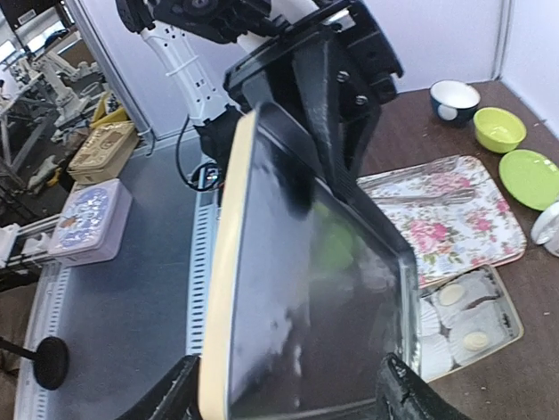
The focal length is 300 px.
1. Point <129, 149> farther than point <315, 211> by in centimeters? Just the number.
62.4
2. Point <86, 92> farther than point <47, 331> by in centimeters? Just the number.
59.1
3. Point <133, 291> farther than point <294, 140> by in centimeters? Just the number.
36.0
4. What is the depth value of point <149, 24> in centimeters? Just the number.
36.7
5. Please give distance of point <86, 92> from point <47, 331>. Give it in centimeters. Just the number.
103.3
